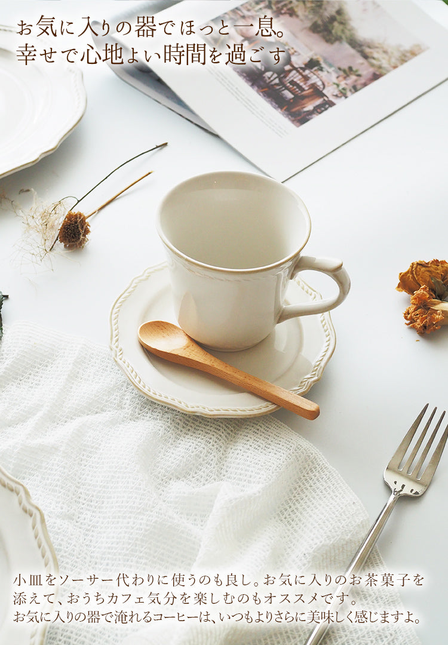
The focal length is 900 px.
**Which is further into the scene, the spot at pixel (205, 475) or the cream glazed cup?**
the cream glazed cup

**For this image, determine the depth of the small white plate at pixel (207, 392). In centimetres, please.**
54.3 cm

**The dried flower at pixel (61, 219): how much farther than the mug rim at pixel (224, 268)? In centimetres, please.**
10.9 cm

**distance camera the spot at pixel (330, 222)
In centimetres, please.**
68.3 cm

